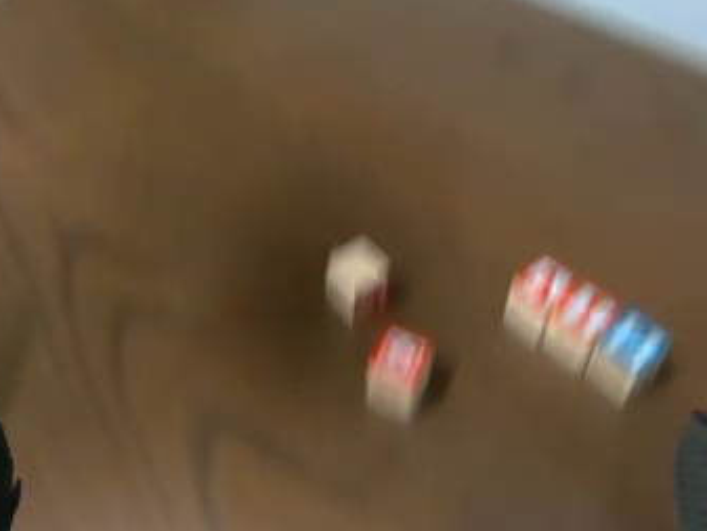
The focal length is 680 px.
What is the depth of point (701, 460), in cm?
8.6
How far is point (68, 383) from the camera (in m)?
0.425
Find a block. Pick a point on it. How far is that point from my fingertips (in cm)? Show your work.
Where the fingertips would meet: at (330, 467), depth ~ 9.5 cm
Block: at (401, 357), depth ~ 39.1 cm
Forward = object depth - fingertip depth = 39.1 - 9.5 = 29.6 cm
Right of the fingertips ~ 4.0 cm
Down from the fingertips ~ 4.6 cm
Distance = sqrt(forward**2 + right**2 + down**2) = sqrt(29.6**2 + 4.0**2 + 4.6**2) = 30.2 cm
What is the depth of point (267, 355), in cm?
43.4
